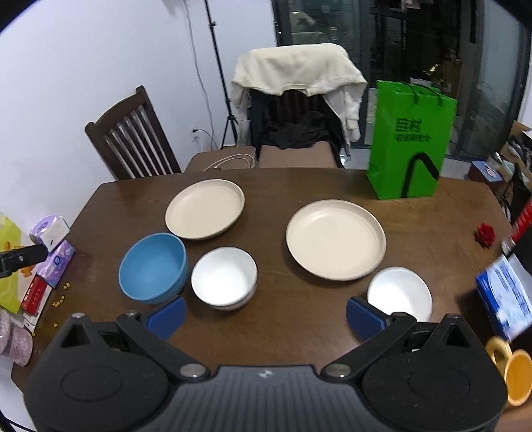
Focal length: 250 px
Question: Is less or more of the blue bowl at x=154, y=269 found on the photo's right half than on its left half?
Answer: less

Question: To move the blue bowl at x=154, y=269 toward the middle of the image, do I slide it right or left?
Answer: right

